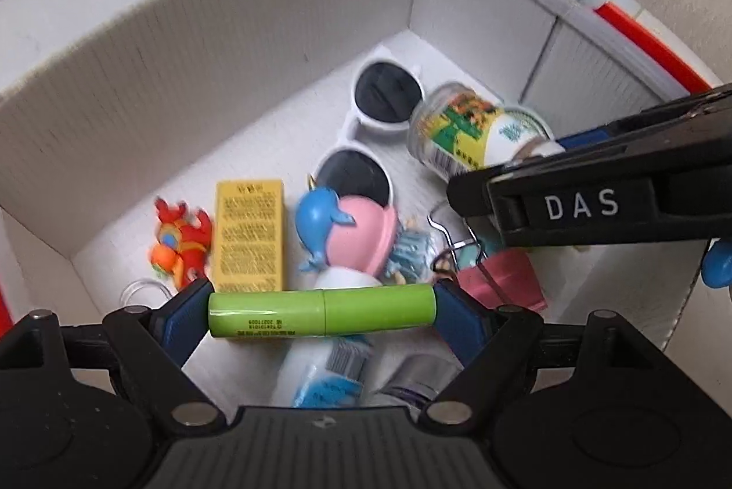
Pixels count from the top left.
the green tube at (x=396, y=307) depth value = 13.5 centimeters
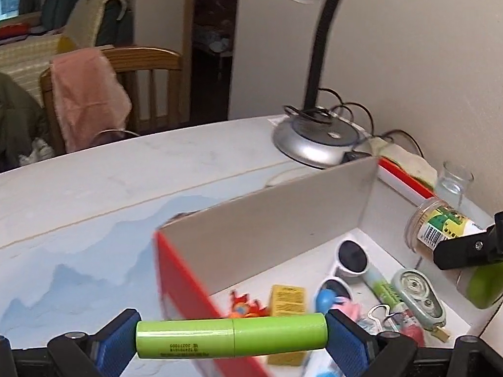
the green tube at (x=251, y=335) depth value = 13.4 centimeters
